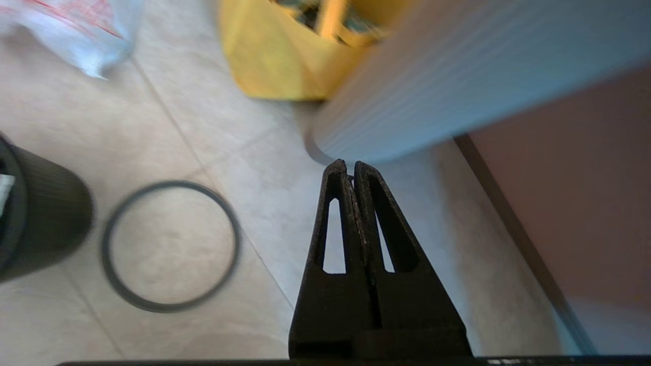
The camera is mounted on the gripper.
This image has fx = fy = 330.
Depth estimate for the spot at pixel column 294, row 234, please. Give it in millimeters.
~716mm
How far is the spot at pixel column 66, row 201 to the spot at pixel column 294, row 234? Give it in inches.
~16in
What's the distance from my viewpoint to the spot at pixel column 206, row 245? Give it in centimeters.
~66cm
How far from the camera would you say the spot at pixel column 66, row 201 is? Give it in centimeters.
~49cm
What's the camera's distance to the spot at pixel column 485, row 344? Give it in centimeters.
~82cm
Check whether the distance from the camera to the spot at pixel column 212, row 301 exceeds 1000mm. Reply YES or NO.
NO
